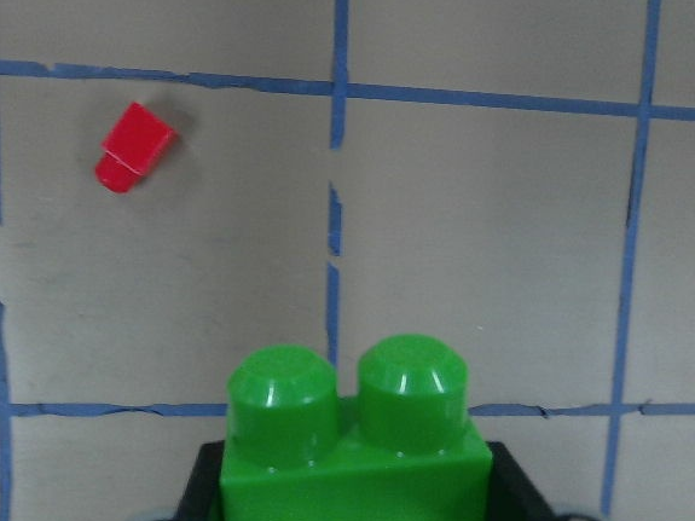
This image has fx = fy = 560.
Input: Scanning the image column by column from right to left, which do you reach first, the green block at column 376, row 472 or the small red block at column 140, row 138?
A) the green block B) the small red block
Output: A
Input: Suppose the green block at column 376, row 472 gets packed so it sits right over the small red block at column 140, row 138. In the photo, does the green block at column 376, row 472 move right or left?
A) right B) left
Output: B
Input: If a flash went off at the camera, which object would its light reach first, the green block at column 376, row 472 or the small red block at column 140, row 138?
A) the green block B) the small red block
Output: A
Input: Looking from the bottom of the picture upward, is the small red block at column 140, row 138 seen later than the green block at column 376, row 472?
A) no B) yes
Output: B
